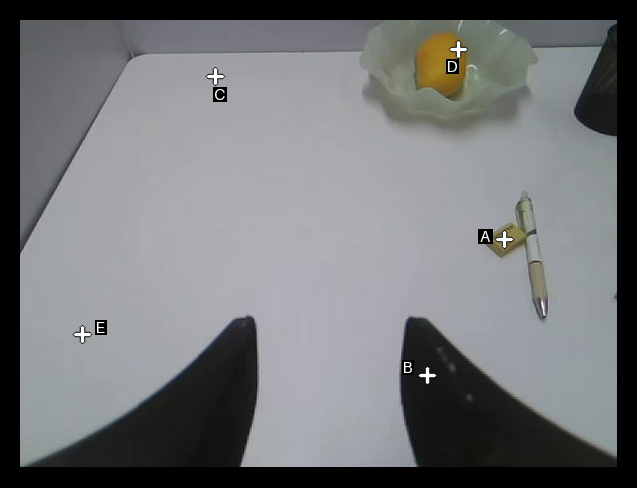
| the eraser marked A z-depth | 42.9cm. |
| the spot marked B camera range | 9.5cm. |
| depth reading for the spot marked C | 64.7cm. |
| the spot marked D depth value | 57.5cm. |
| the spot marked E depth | 39.1cm. |
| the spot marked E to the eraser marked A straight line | 38.1cm. |
